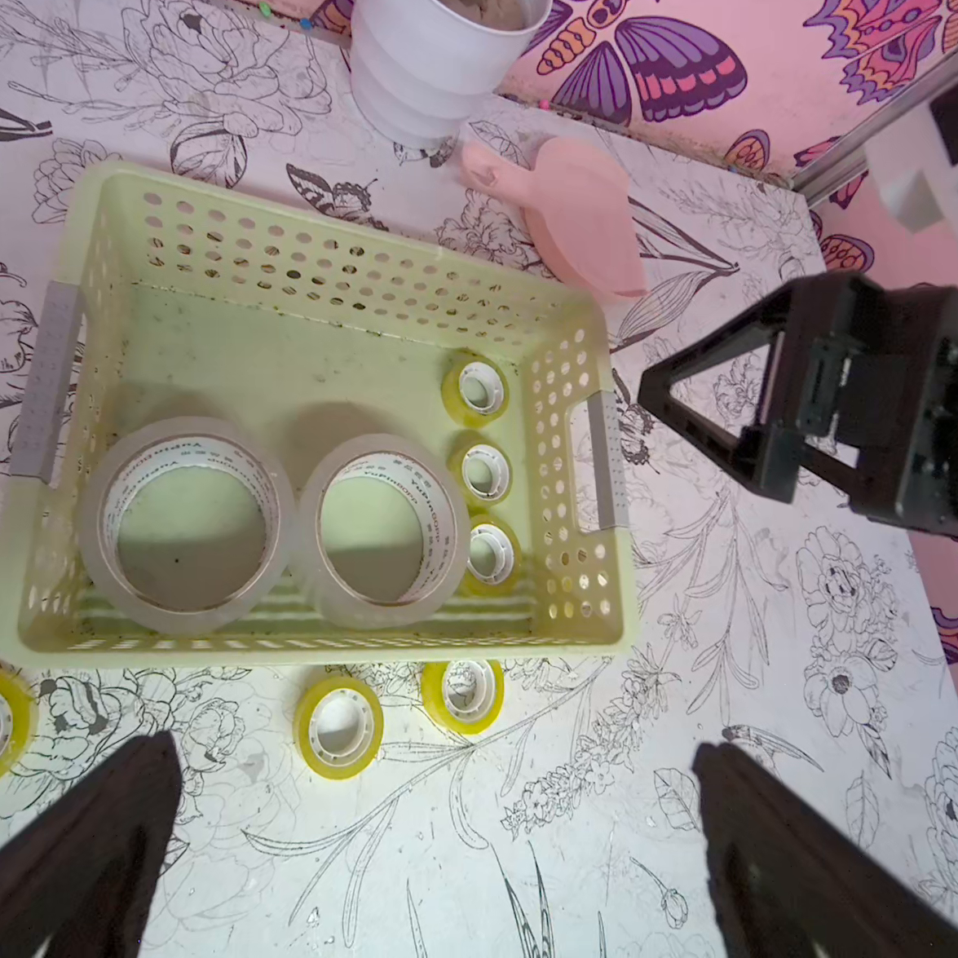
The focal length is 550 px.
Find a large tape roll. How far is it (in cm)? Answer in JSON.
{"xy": [181, 443], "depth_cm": 27.7}
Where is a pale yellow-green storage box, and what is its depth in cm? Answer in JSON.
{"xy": [284, 320], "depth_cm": 35.7}
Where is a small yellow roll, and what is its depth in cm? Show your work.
Position in the image: (464, 711)
Edge pixels: (421, 697), (503, 697)
Span in pixels = 503 - 421 = 82 px
Real span ≈ 4.8 cm
Depth = focal length * real span / span in pixels = 550 * 4.8 / 82 = 32.2 cm
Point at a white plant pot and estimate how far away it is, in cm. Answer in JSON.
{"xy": [431, 63], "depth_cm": 36.3}
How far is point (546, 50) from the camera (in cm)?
50.9
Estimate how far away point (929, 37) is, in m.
0.54
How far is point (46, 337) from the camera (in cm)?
22.4
